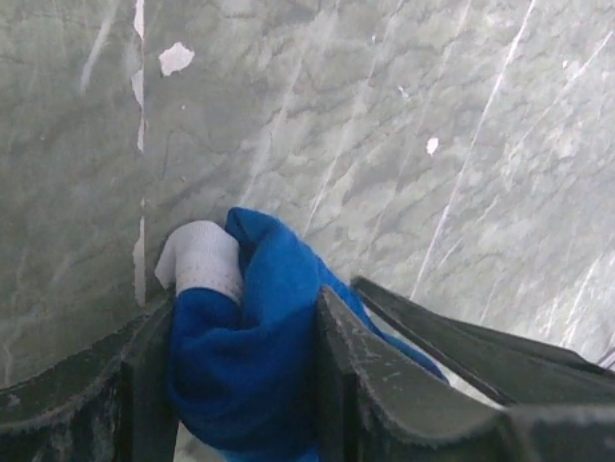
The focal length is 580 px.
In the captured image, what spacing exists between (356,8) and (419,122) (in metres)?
0.053

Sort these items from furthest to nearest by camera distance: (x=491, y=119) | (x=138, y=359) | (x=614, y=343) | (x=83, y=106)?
1. (x=614, y=343)
2. (x=491, y=119)
3. (x=83, y=106)
4. (x=138, y=359)

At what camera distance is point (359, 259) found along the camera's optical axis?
203 mm

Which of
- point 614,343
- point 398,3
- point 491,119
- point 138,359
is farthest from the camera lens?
point 614,343

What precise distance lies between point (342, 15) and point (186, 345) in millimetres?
96

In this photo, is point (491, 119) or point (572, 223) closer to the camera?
point (491, 119)

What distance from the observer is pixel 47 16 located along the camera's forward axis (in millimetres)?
104

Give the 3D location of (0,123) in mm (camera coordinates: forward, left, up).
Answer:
(104, 58, 20)

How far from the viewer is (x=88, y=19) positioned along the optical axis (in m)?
0.109

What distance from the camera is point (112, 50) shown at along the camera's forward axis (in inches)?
4.52

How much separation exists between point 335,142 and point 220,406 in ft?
0.280

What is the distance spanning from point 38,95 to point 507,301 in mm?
267

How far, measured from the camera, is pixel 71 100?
4.42 inches

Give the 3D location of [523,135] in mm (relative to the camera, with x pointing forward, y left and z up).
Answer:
(259, -94, 42)

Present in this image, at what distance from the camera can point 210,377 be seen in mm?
123

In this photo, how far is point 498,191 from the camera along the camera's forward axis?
261 millimetres

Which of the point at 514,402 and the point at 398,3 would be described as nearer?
the point at 514,402

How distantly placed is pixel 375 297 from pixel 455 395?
0.089m

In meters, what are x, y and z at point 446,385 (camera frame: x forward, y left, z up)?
(0.086, -0.020, -0.022)

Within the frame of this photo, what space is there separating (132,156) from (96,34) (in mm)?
27

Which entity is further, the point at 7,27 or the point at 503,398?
the point at 503,398

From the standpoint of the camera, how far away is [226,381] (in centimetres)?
12.3

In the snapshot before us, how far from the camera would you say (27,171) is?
0.111 metres
